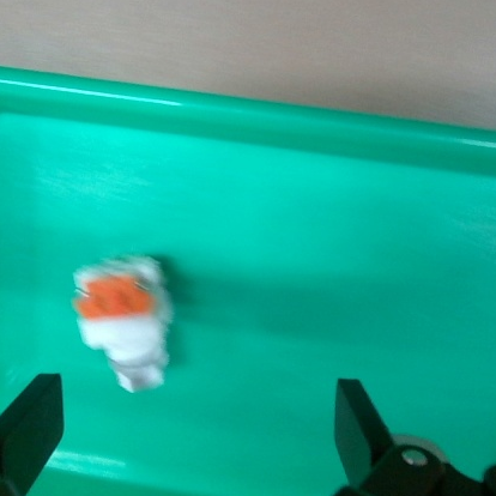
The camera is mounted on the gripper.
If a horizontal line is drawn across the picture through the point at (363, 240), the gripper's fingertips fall below it.
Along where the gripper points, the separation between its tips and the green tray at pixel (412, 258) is 6.8 centimeters.
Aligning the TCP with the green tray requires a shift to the right.
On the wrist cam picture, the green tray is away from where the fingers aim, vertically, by 4.3 centimeters up.
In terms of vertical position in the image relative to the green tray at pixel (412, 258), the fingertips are further down.
